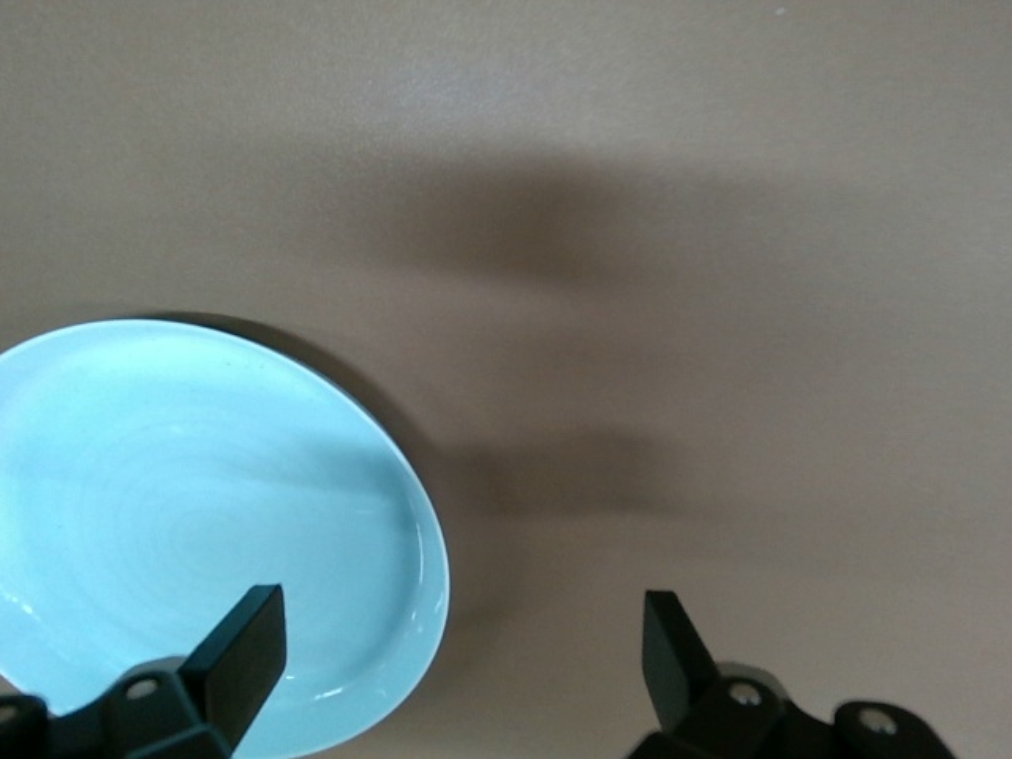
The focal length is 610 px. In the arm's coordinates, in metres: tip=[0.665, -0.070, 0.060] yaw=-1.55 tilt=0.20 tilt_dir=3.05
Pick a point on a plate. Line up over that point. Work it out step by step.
Plate: at (184, 467)
Spot straight below the gripper: (481, 493)
Offset right in the picture ≈ -0.108 m
Offset up in the picture ≈ 0.012 m
Picture right, in the arm's axes = (cos(yaw), sin(yaw)) = (cos(-1.55), sin(-1.55)) = (0.021, -1.000)
Picture up, in the arm's axes = (-sin(yaw), cos(yaw)) = (1.000, 0.021)
Move = offset right × picture right + offset up × picture up = -0.108 × (0.021, -1.000) + 0.012 × (1.000, 0.021) = (0.010, 0.108) m
Target = tip + move = (0.665, -0.070) + (0.010, 0.108) = (0.675, 0.038) m
Length of the move = √(0.010² + 0.108²) = 0.108 m
Lined up before moving (within 0.02 m)? 0.108 ≥ 0.02, so no
